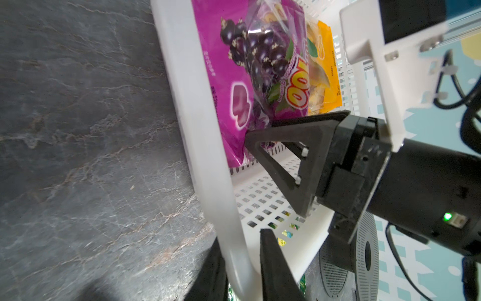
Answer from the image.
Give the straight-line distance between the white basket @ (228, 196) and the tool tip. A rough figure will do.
4 centimeters
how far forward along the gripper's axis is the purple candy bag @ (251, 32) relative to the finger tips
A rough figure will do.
11 centimeters
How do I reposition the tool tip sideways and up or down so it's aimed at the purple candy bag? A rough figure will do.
right by 1 centimeter / up by 10 centimeters
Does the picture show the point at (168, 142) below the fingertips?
no
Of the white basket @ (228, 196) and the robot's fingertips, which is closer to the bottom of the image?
the robot's fingertips
